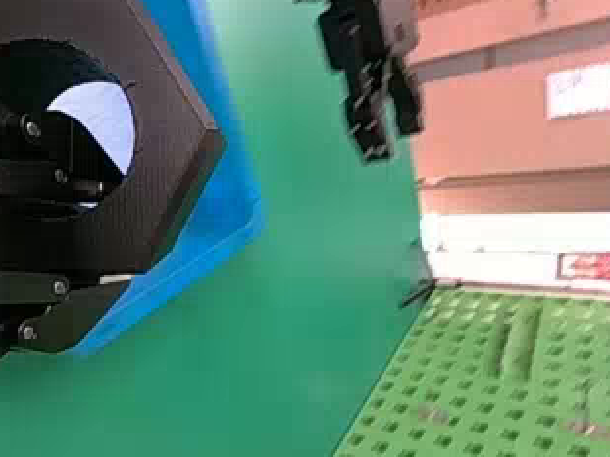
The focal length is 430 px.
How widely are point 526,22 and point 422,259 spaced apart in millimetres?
1591

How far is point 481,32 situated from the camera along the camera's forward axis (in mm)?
2167

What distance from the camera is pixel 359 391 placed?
2.779ft

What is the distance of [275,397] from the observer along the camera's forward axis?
0.632 metres

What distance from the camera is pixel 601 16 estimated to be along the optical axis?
1.890 m

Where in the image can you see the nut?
(167,161)

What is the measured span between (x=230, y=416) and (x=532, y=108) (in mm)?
2177

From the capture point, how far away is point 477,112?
2275 mm

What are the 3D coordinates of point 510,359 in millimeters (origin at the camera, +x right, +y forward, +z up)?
(428, 875, -273)

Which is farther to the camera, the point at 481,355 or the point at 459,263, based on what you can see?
the point at 459,263

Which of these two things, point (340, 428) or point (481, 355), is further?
point (481, 355)

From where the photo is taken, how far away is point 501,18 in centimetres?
210.1

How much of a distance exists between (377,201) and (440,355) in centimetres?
37.3

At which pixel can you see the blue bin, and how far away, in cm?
[222, 234], 45.0 cm

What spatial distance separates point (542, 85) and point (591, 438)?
1.892m

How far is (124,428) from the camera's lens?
1.426 ft

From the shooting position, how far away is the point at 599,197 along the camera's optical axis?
2056 millimetres

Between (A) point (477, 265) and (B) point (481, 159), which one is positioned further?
(B) point (481, 159)

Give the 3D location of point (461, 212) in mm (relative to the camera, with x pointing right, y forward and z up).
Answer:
(896, 2425, 89)
